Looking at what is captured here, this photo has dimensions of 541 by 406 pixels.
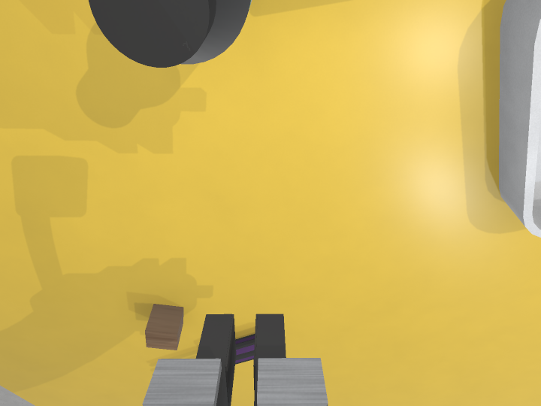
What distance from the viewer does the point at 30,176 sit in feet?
0.790

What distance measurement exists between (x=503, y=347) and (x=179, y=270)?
34.5cm

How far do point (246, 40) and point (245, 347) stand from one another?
0.281 m

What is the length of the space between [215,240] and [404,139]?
0.156 metres

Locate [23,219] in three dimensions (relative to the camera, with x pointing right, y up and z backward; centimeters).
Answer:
(-18.6, -1.2, -26.6)

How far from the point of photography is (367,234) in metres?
0.271

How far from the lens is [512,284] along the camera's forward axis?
306 mm

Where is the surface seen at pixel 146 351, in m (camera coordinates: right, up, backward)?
(-0.136, -0.163, -0.387)

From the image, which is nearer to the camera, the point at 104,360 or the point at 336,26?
the point at 336,26

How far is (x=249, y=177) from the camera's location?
239 millimetres

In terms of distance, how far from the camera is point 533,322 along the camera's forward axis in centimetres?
34.1

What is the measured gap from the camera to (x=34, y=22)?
0.180 metres

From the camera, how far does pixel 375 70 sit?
193 mm

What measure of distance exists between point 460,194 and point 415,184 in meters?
0.034

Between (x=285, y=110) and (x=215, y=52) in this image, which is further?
(x=285, y=110)

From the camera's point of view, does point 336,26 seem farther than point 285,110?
No

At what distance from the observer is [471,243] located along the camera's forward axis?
0.904 ft
